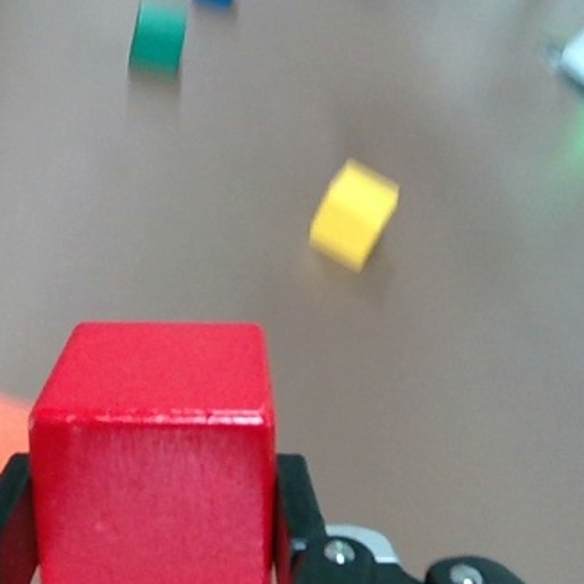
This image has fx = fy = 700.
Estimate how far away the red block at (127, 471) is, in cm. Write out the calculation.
Real size ≈ 4.9 cm
Edges: (33, 471), (274, 471)
Size in the image = 274 - 33 = 241 px
Depth = focal length * real size / size in the image = 700 * 4.9 / 241 = 14.2 cm
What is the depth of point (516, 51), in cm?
105.1
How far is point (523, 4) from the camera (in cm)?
125.2
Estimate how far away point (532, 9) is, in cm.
123.6
